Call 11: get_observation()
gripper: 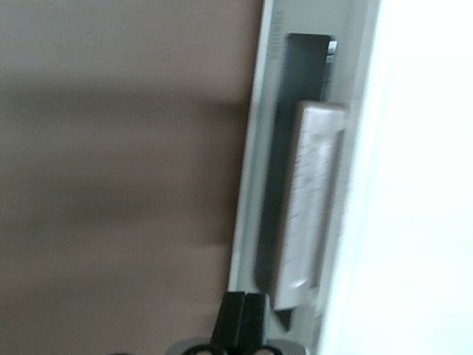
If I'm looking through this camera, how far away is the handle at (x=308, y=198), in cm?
28.7
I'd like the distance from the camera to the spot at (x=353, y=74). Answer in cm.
26.9
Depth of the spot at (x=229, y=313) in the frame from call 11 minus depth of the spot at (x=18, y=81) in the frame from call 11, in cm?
-25.5
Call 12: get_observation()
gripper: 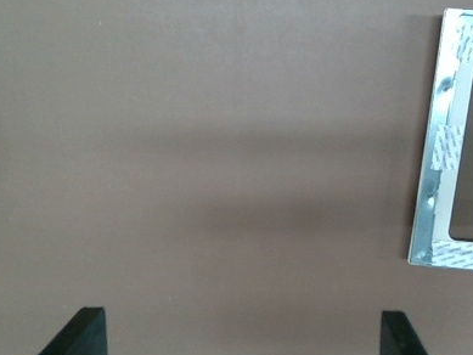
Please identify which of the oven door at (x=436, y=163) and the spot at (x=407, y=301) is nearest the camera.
oven door at (x=436, y=163)
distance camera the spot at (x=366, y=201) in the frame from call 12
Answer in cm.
55.7
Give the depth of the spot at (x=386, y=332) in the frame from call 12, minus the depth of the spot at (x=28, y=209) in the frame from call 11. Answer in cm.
-29.3
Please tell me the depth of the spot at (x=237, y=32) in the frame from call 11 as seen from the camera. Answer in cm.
43.1
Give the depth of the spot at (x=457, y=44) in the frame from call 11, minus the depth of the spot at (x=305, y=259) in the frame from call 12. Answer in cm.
-31.4
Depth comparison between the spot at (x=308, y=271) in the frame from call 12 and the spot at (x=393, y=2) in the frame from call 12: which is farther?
spot at (x=308, y=271) in the frame from call 12
